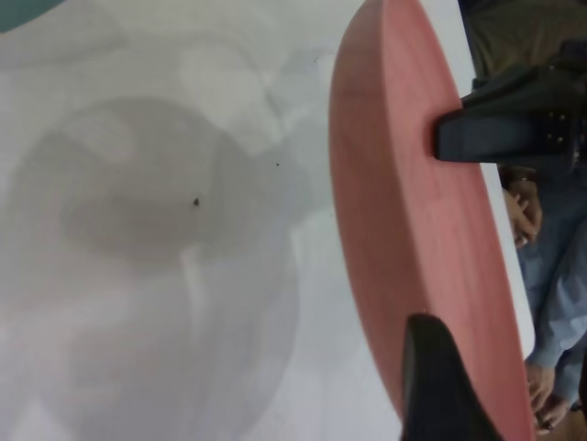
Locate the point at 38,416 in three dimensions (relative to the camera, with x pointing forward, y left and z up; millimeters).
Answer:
(243, 112, -81)

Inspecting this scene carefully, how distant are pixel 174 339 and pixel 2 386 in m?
0.081

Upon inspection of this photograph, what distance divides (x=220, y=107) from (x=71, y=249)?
0.118m

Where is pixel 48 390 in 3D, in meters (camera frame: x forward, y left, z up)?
(0.247, 0.109, -0.071)

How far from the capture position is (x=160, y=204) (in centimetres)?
29.3

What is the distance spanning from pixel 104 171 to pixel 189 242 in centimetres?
5.7

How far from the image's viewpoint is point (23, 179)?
0.821ft

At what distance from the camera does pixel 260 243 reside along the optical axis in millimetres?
336

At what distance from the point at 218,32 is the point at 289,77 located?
0.189 feet

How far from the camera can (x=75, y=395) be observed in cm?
25.4

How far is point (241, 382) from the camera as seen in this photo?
1.036 feet

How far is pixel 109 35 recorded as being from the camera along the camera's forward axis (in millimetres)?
284

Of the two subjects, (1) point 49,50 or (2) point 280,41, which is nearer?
(1) point 49,50

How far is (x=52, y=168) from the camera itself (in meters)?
0.259

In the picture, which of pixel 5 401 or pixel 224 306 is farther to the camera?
pixel 224 306

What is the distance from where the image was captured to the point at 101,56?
280 mm

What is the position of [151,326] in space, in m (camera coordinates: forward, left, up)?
(0.282, 0.074, -0.050)

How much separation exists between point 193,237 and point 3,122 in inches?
4.12

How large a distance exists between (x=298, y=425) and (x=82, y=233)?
6.78 inches

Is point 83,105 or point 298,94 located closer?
point 83,105

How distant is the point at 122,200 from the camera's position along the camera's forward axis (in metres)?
0.279
